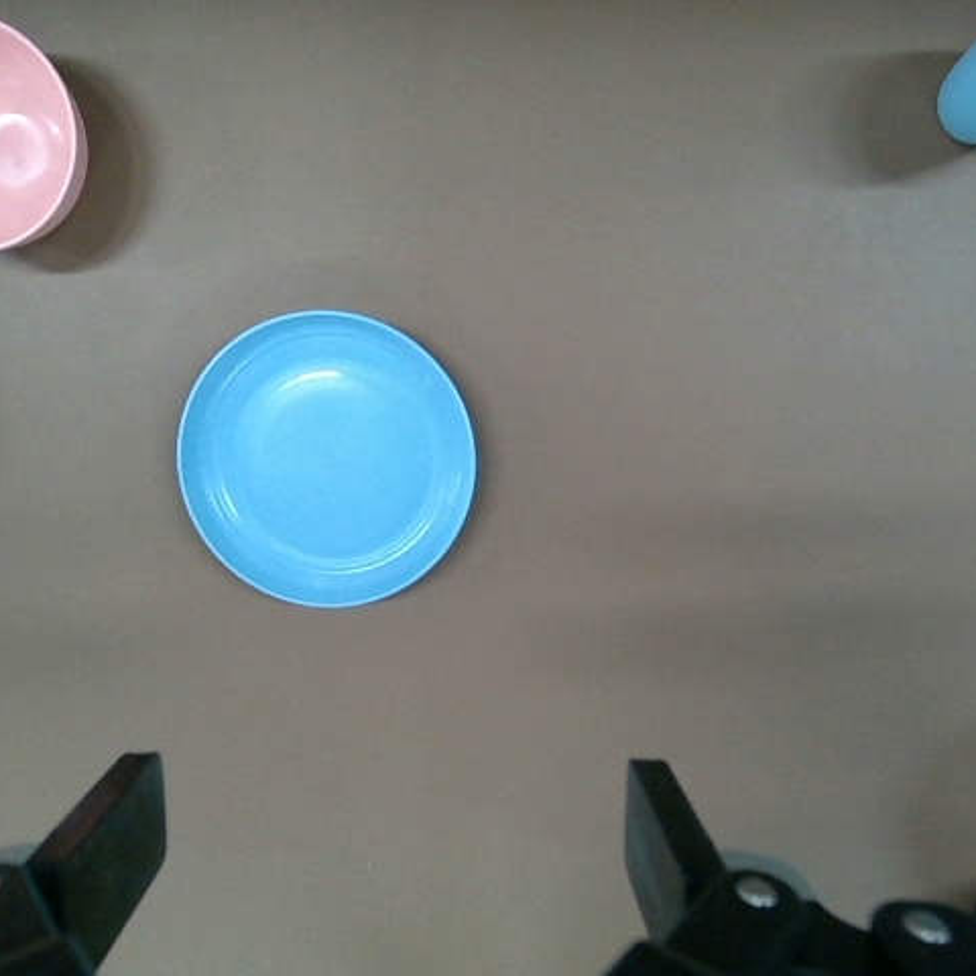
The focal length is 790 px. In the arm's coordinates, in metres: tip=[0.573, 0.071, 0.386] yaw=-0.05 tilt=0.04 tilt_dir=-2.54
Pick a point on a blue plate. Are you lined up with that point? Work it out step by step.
Blue plate: at (328, 458)
Spot straight below the gripper: (450, 503)
Offset right in the image ≈ -0.083 m
Offset up in the image ≈ 0.030 m
Image right, in the arm's axes = (cos(yaw), sin(yaw)) = (cos(-0.05), sin(-0.05)) = (0.999, -0.050)
Image up, in the arm's axes = (-sin(yaw), cos(yaw)) = (0.050, 0.999)
Move = offset right · image right + offset up · image up = -0.083 · (0.999, -0.050) + 0.030 · (0.050, 0.999) = (-0.081, 0.034) m
New position = tip + move = (0.573, 0.071) + (-0.081, 0.034) = (0.492, 0.105) m
Length of the move = √((-0.081)² + 0.034²) = 0.088 m
Lined up (within 0.02 m)? 0.088 ≥ 0.02, so no
